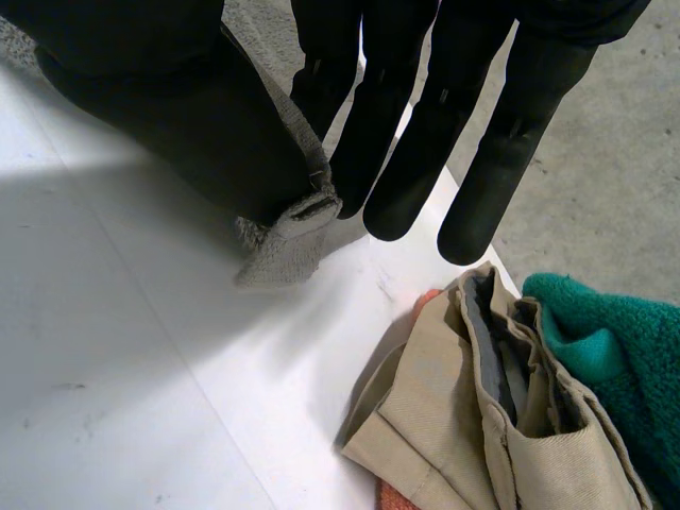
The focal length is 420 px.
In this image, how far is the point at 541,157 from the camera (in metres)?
0.565

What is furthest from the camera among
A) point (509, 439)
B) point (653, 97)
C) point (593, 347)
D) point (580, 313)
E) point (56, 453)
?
point (653, 97)

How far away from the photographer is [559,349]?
0.185m

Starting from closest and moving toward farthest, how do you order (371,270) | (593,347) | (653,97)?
(593,347) → (371,270) → (653,97)

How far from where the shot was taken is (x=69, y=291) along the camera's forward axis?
0.416 ft

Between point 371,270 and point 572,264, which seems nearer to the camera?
point 371,270

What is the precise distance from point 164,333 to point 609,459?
6.11 inches

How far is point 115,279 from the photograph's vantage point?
140 mm

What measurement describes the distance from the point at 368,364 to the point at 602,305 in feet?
0.391

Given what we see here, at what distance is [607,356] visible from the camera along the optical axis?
173 mm

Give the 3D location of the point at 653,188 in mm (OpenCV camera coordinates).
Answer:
(400, -79, 522)

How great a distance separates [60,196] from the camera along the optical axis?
0.137 meters

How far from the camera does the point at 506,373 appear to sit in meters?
0.214

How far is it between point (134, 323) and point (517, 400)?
0.171 metres

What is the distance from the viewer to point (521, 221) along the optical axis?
600 mm

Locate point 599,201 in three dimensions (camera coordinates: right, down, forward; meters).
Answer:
(0.350, -0.067, 0.551)

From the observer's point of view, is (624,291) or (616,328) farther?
(624,291)

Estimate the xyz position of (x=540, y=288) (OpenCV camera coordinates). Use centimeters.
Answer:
(13.4, 2.4, 27.4)

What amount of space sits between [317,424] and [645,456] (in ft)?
0.426

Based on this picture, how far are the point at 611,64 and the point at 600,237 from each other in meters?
0.218

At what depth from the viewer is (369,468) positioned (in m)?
0.169

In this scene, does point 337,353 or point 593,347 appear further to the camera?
point 337,353

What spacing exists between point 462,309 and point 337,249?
0.270 feet
